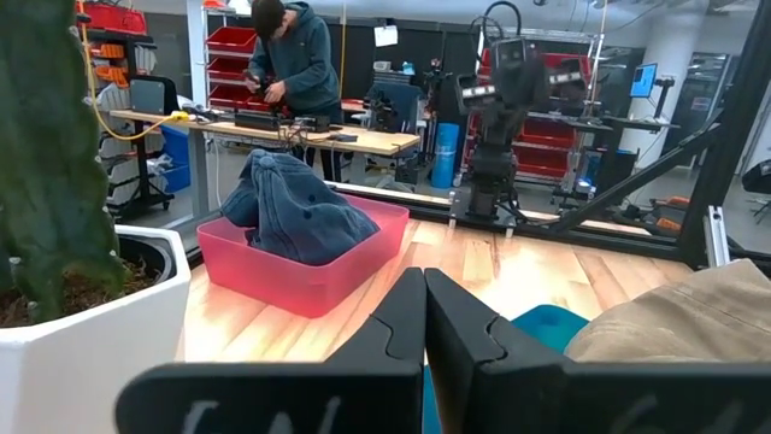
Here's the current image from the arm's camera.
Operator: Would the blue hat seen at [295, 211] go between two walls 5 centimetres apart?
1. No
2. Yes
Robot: 1
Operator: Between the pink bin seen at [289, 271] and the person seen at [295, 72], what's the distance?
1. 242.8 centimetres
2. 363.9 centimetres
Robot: 1
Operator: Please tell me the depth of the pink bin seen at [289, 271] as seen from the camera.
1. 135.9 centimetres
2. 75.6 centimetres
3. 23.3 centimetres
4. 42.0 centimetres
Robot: 4
